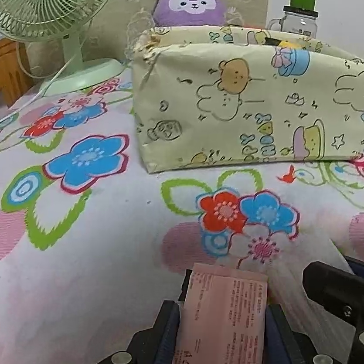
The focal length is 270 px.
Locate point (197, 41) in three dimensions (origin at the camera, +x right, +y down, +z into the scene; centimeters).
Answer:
(1.2, -16.3, 27.8)

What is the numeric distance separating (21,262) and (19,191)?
87mm

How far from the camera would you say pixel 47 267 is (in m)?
0.151

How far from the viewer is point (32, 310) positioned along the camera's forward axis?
0.127 metres

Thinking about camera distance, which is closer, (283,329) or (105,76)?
(283,329)

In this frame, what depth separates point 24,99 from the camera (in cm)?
46.0

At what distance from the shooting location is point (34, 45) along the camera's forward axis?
1.689ft

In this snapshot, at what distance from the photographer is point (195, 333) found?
0.102 m

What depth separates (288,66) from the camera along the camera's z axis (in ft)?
0.519

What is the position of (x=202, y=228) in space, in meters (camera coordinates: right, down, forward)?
(0.013, 0.030, 0.167)

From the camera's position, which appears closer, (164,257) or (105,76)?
(164,257)

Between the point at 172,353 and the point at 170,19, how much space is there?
533 millimetres

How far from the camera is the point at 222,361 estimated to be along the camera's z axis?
0.298 ft

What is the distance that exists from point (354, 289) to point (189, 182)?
14.1cm

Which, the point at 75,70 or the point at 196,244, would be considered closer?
the point at 196,244

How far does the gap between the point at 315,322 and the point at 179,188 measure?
130mm

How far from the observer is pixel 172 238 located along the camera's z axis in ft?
0.533
